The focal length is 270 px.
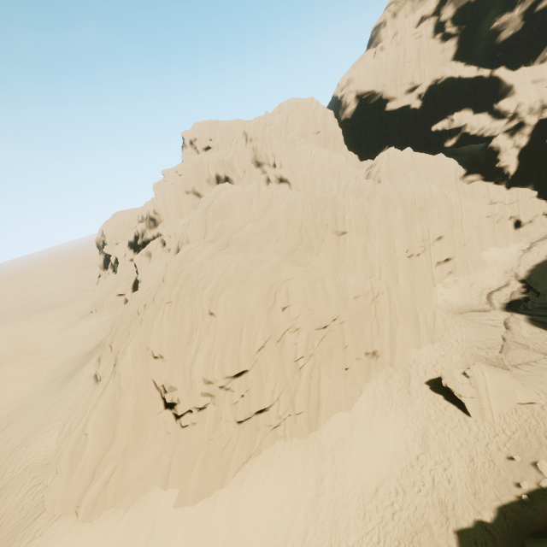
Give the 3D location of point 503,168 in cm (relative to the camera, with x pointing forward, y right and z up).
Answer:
(3706, 3121, 1419)

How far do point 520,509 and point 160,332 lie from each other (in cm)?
1892

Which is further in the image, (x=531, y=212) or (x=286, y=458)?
(x=531, y=212)

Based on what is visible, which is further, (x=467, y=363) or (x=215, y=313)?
(x=467, y=363)

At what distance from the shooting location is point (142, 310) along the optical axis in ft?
63.3

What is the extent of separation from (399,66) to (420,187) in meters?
27.8

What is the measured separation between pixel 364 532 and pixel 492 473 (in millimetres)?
6985

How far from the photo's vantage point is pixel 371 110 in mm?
48125

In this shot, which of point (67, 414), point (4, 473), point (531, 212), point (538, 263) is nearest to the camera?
point (4, 473)

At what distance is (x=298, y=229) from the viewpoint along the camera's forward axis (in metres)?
25.2

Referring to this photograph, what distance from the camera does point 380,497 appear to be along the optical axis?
13.7m

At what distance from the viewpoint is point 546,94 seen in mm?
33344

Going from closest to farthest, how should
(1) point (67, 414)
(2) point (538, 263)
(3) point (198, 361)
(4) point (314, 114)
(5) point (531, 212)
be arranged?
1. (3) point (198, 361)
2. (1) point (67, 414)
3. (2) point (538, 263)
4. (5) point (531, 212)
5. (4) point (314, 114)

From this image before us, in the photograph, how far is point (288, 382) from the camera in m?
16.6

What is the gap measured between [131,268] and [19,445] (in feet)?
105

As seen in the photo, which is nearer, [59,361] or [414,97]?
[59,361]

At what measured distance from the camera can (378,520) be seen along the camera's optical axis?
1288 centimetres

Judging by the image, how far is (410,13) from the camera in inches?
1890

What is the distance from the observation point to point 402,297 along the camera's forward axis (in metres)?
24.4

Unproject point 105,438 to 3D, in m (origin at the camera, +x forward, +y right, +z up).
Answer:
(14.89, -9.14, -9.00)

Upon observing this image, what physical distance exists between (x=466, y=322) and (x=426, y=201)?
13920mm

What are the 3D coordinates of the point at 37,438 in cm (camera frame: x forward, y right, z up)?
(1922, -1661, -1156)

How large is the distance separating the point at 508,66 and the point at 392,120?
50.0ft
